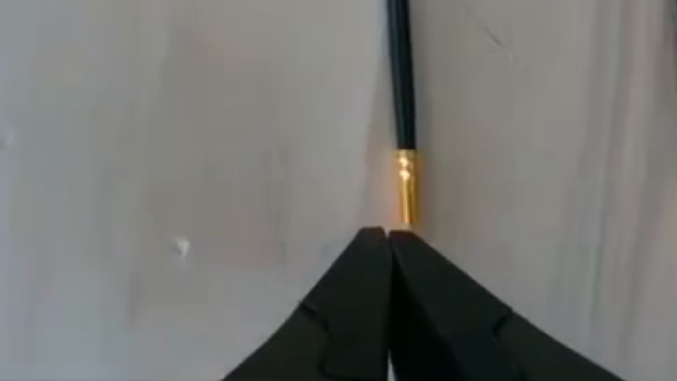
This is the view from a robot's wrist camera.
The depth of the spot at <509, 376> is 2.4 in.
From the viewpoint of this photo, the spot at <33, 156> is 4.7 in away.
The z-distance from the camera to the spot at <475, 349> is 2.6 in.
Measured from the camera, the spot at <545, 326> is 5.4 in away.
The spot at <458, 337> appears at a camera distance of 2.7 in.
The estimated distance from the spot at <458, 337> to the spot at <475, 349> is 0.1 in.
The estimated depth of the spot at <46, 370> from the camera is 4.8 in.
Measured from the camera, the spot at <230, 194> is 4.9 in away.
